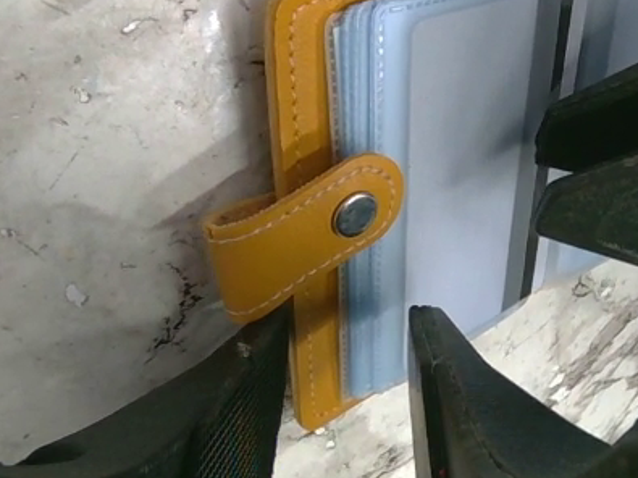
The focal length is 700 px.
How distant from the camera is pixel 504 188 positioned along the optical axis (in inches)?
6.43

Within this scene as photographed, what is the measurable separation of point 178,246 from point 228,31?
40 mm

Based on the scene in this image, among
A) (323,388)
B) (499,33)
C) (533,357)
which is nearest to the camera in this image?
(499,33)

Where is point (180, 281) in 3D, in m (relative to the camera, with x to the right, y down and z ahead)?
(-0.026, 0.008, 0.138)

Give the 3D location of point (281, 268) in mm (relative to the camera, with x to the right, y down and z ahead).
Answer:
(-6, 5, 129)

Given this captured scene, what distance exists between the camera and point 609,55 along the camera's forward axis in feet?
0.54

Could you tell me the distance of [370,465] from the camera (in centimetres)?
20.5

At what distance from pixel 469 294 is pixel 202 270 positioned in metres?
0.07

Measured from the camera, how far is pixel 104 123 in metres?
0.12

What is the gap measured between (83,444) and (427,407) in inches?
1.97

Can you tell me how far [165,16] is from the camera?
0.11 m

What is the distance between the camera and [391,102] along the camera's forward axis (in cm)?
13.1

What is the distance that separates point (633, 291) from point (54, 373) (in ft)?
0.71

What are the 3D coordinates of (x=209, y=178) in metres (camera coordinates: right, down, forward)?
(-0.020, -0.011, 0.131)

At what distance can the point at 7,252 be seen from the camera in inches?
4.56

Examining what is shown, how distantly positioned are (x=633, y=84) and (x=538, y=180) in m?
0.04

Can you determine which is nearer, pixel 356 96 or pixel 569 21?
pixel 356 96

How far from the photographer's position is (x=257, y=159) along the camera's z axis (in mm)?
135

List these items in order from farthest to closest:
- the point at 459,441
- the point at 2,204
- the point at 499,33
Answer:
1. the point at 499,33
2. the point at 2,204
3. the point at 459,441

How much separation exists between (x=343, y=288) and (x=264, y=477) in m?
0.04

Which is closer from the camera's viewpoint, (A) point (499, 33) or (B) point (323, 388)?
(A) point (499, 33)

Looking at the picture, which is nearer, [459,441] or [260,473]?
[459,441]

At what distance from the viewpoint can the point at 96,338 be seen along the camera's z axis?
0.434 ft
